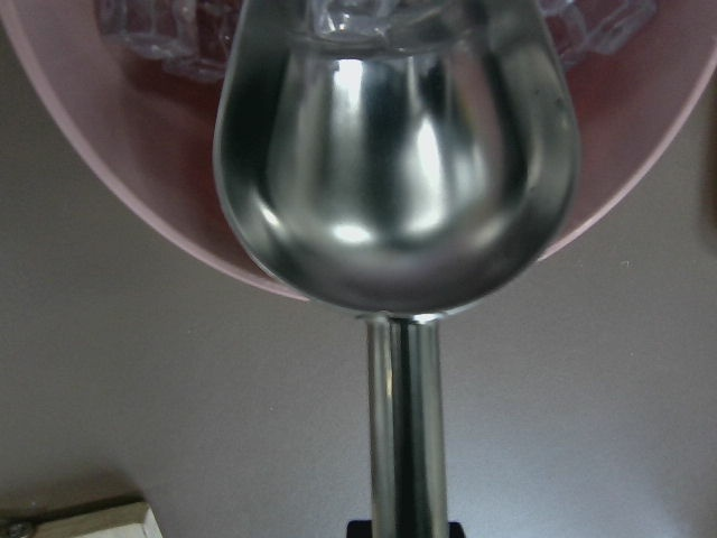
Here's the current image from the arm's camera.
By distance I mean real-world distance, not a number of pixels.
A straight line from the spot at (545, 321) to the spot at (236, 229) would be eight inches long.
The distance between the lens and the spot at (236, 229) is six inches.
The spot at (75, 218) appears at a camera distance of nine inches.
